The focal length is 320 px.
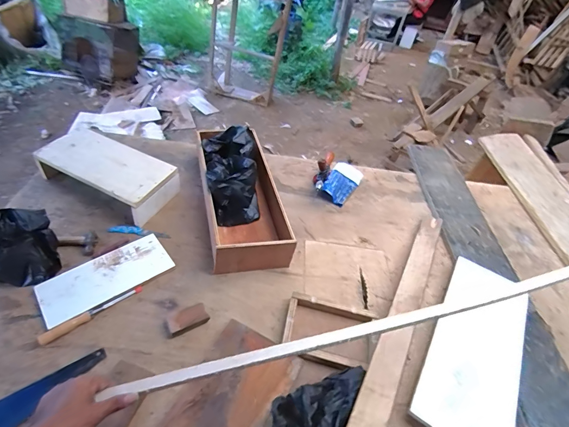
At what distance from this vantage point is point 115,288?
0.790m

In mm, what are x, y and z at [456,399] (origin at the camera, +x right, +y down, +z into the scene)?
(351, 385, 716)

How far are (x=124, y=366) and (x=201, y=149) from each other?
68.5 cm

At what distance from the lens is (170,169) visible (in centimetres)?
99.5

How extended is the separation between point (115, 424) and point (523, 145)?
1.795 meters

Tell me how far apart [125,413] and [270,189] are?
691 mm

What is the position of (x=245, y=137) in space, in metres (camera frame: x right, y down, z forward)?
(-0.134, -0.251, 1.060)

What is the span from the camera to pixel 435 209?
3.973 feet

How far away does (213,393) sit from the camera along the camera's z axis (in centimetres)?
64.4

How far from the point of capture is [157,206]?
0.985 m

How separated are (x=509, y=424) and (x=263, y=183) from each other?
2.709 feet

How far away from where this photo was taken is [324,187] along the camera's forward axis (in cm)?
116.8

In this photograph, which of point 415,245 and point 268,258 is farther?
point 415,245

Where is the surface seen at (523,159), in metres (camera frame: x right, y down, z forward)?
(0.982, -0.225, 1.469)

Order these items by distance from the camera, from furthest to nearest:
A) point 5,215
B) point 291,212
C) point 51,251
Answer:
point 291,212
point 51,251
point 5,215

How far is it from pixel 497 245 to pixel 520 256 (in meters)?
0.112

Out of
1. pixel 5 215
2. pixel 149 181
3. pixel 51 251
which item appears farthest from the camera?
pixel 149 181

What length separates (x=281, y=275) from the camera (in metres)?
0.925

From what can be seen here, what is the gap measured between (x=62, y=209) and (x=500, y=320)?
1266 millimetres

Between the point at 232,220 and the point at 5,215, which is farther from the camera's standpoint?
the point at 232,220

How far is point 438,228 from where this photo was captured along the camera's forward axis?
110.4 cm

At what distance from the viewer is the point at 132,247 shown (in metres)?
0.878
